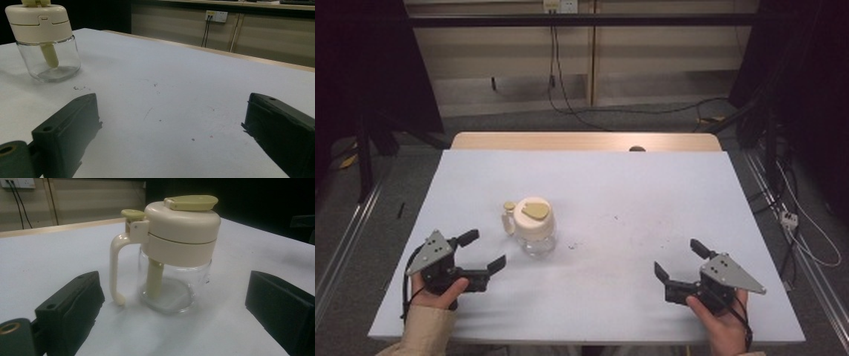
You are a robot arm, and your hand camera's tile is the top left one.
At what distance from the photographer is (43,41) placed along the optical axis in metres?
0.243

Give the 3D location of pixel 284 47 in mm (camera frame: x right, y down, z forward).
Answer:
(986, -323, 1237)

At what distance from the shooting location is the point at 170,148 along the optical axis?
169 millimetres

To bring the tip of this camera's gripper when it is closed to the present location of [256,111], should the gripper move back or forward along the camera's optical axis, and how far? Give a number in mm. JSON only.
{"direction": "back", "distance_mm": 37}

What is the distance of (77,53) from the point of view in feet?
0.981

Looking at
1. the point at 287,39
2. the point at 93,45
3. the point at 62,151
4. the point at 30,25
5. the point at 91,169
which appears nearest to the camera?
the point at 62,151

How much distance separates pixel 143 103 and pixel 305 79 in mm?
321

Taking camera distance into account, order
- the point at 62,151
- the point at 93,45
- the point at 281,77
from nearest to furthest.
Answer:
the point at 62,151
the point at 281,77
the point at 93,45

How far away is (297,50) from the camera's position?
1.204 m

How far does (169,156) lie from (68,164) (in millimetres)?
115

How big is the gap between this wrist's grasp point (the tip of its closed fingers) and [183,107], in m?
0.121

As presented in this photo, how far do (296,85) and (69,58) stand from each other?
1.329 feet

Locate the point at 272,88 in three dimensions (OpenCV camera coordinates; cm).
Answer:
(20.1, -0.2, 28.0)

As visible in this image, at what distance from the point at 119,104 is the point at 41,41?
0.506 ft

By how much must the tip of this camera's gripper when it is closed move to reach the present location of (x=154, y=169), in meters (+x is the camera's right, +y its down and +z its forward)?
(-0.012, 0.068, 0.037)

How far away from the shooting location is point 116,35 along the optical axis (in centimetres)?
55.2

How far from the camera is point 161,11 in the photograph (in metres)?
1.522

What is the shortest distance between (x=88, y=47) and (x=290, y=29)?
1428mm

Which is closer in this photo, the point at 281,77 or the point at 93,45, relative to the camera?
the point at 281,77

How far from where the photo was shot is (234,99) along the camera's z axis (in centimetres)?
24.8

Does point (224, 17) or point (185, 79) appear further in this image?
point (224, 17)

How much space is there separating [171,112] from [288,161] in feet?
0.530

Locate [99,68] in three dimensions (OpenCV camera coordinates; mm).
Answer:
(-118, -41, 328)

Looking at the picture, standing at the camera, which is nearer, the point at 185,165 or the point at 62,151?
the point at 62,151

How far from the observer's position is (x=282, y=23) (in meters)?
1.198

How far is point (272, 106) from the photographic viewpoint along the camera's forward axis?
6.8 cm

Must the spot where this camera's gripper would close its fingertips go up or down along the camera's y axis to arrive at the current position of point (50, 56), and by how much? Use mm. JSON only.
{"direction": "up", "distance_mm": 58}
